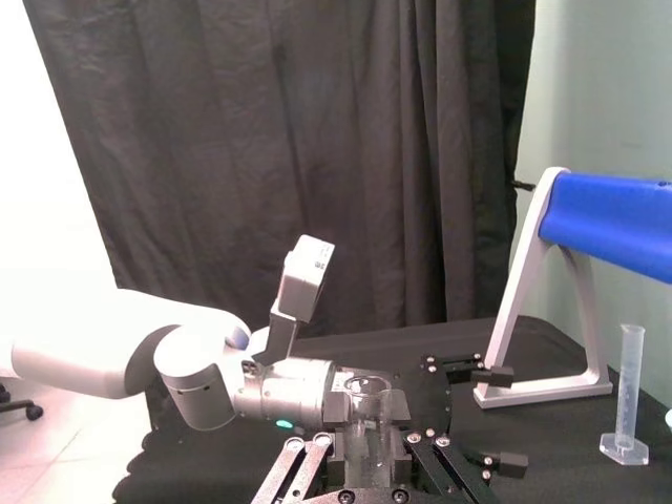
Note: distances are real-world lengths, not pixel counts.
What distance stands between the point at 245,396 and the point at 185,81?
1.058 m

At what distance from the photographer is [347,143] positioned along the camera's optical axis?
3.634 feet

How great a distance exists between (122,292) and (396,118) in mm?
779

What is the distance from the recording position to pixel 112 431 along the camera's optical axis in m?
1.684

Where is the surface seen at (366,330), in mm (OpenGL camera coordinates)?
(81, -216, -1247)

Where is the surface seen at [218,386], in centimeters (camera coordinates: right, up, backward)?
(-10.1, -10.7, -34.3)

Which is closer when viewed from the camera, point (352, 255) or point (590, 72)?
point (590, 72)

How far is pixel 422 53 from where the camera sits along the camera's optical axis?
858 millimetres

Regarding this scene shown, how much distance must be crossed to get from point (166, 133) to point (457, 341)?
996mm

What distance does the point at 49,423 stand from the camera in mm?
1778

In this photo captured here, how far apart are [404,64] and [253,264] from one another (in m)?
0.692

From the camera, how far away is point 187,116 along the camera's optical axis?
1157mm

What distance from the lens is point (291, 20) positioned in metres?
1.043

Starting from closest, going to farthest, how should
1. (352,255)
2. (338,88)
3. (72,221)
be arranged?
(338,88), (352,255), (72,221)

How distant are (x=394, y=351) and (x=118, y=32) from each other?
1141 millimetres

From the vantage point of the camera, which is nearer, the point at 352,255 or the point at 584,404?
the point at 584,404

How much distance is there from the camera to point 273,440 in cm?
47.4

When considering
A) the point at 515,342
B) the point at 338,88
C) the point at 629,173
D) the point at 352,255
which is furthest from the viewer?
the point at 352,255

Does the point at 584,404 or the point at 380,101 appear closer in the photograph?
the point at 584,404

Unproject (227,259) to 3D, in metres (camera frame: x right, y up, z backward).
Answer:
(-0.344, -0.004, -1.263)

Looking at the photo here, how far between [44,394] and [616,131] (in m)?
2.512

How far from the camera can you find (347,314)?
1.250m

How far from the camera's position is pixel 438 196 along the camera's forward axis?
0.905m
